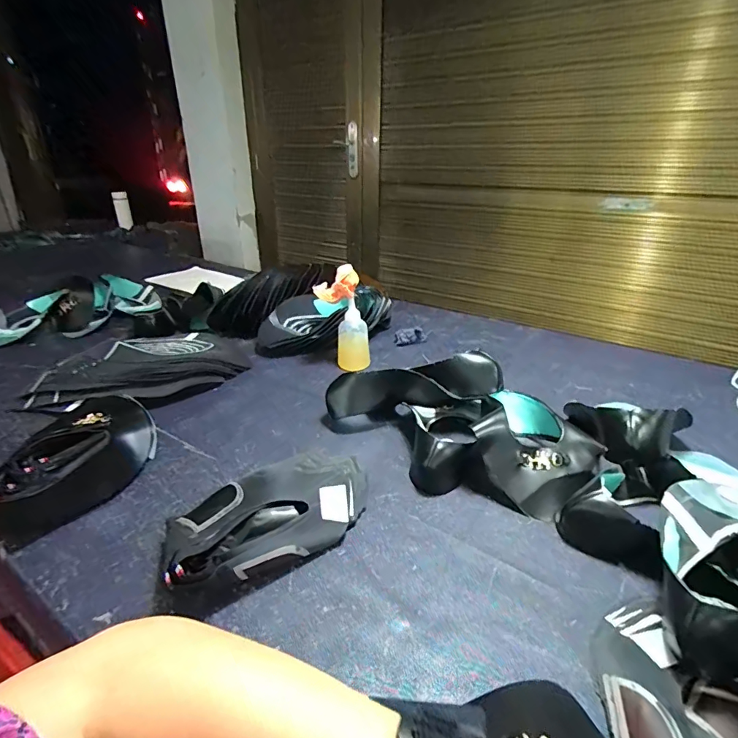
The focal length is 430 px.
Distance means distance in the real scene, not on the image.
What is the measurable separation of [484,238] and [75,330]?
1909mm

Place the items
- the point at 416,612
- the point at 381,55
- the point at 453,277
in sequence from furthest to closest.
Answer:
the point at 453,277
the point at 381,55
the point at 416,612

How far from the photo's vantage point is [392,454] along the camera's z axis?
2.106 ft

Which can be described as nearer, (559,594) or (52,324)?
(559,594)

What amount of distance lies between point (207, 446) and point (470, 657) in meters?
0.445

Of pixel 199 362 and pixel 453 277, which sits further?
pixel 453 277

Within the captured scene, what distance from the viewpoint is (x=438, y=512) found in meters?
0.535

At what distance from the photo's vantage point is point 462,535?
500mm

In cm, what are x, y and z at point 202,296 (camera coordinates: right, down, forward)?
(-43.8, -19.1, 114.4)

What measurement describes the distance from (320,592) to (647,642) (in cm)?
30.1

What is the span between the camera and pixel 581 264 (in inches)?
84.00

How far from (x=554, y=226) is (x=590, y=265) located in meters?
0.260

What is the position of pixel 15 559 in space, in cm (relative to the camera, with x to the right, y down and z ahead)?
(-38.7, 20.8, 47.5)

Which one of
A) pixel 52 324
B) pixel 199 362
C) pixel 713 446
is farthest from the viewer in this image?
pixel 52 324

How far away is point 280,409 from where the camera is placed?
755 millimetres

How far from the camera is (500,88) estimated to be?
1822mm

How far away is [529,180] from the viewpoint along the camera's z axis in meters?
2.130

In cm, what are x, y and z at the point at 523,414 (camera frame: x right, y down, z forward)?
(23.8, 7.0, 67.0)

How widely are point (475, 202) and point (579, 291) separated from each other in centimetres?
69.3

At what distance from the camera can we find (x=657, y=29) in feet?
5.104

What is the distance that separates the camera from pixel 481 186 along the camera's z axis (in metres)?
2.184

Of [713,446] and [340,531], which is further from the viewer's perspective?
[713,446]

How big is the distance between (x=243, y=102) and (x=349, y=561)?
2.626 metres
